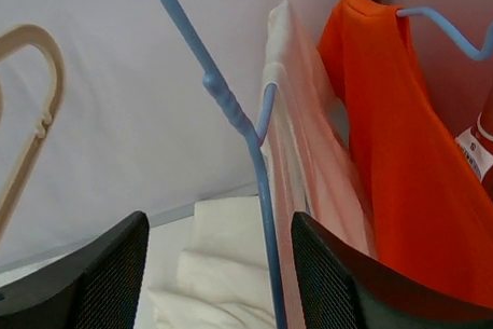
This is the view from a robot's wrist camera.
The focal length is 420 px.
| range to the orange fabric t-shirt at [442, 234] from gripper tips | 15.1 cm. |
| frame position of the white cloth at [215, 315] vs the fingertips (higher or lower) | Lower. |
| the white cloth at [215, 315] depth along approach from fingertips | 11.0 cm. |
